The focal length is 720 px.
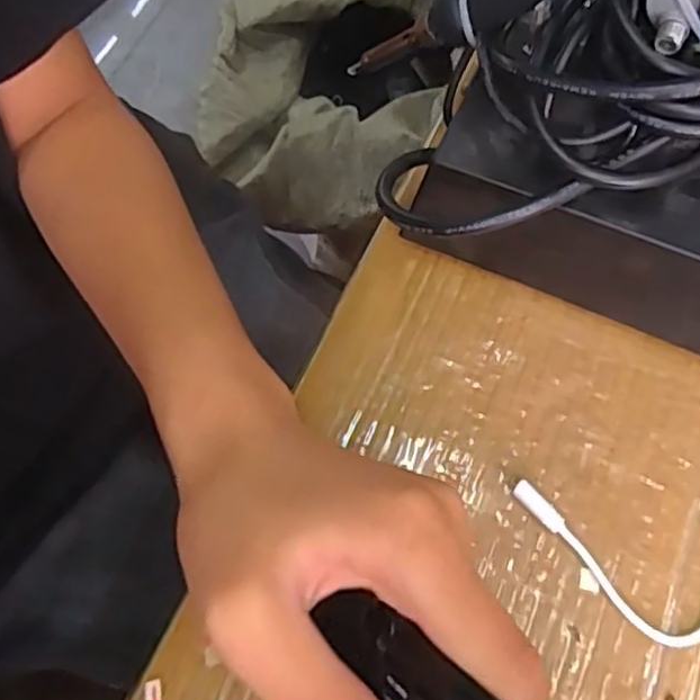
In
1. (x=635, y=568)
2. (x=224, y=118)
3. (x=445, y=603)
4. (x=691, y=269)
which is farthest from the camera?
(x=224, y=118)

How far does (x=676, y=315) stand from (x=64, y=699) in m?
0.528

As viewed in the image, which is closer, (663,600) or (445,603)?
(445,603)

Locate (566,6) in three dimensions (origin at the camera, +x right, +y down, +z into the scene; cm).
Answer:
(7.1, -11.2, 21.7)

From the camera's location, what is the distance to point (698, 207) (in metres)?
0.219

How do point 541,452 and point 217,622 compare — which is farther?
point 541,452

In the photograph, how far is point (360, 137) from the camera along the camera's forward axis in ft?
2.363

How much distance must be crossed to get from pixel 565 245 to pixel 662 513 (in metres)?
0.096

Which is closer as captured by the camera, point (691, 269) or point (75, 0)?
point (691, 269)

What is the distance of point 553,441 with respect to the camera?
25.6 cm

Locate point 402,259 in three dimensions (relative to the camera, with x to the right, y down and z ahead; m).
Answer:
(0.021, -0.037, 0.284)

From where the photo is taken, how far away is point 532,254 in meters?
0.250

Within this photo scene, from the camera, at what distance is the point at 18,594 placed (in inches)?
18.06

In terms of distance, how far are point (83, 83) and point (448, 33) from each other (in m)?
0.180

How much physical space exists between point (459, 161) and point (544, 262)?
4.9 centimetres

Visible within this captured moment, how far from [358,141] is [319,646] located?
609mm

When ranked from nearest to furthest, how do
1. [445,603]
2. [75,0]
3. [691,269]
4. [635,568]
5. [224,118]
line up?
[445,603]
[691,269]
[635,568]
[75,0]
[224,118]

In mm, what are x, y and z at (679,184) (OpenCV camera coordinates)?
(107, -54, 220)

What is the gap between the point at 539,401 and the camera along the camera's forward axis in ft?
0.857

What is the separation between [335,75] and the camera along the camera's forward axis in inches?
36.15

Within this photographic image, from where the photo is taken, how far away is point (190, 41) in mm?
1333

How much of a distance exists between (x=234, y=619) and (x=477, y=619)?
2.17 inches

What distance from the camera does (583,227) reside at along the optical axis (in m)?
0.227
